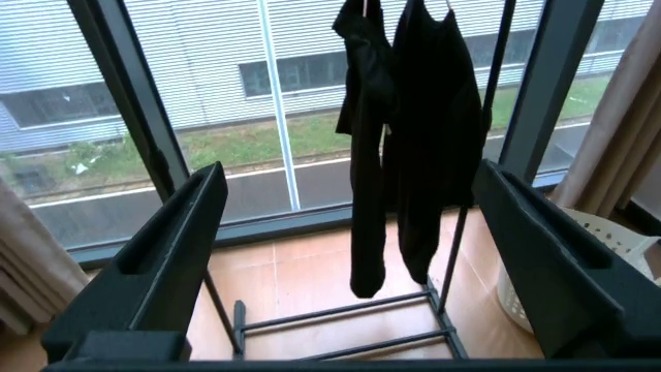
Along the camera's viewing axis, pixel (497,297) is 41.1 in out.
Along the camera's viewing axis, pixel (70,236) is 44.7 in out.
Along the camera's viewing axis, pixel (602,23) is 40.7 in out.
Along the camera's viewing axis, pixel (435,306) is 39.5 in out.
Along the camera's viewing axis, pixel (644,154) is 46.4 in out.
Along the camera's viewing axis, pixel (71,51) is 31.8 in out.
